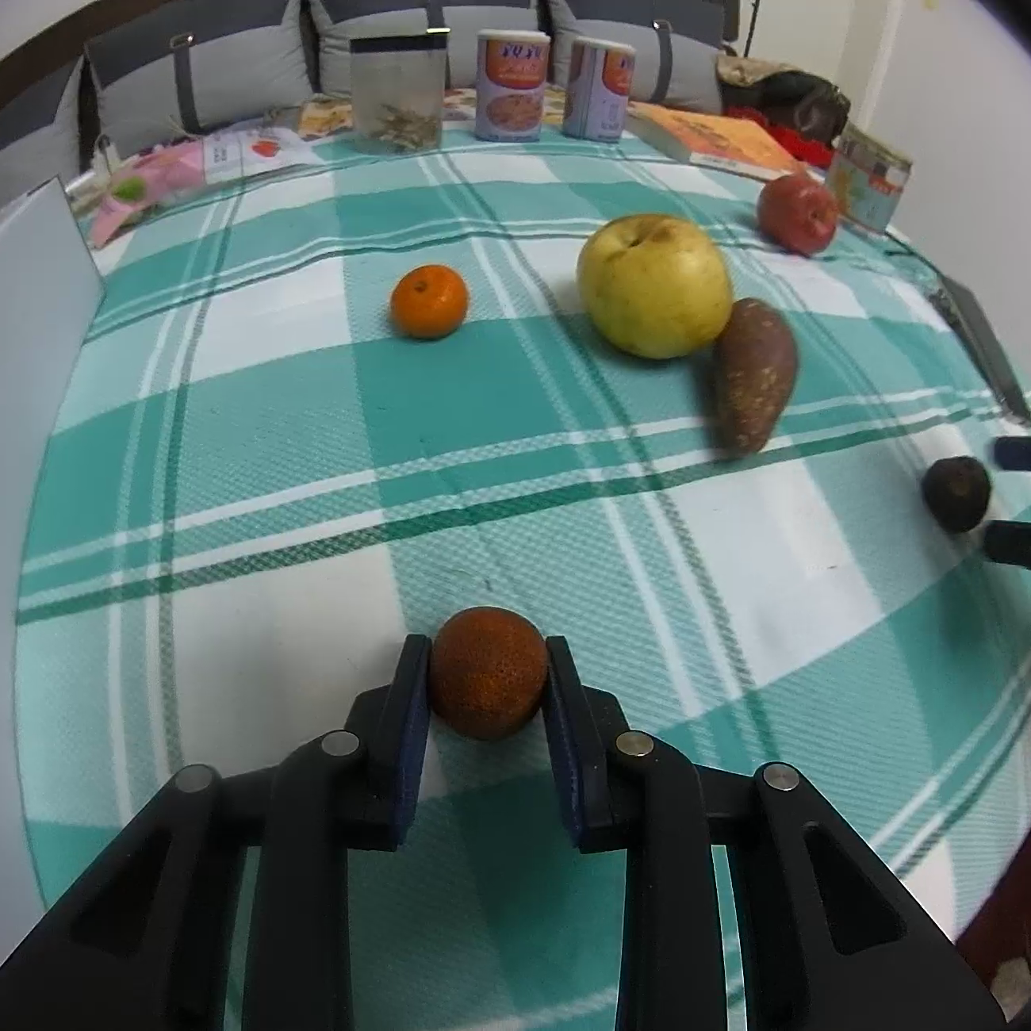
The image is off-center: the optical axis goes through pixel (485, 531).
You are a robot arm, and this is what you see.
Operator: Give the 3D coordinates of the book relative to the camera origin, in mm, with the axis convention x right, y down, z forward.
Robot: (266, -445, 379)
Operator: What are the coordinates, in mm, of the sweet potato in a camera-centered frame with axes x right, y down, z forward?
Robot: (101, -56, 156)
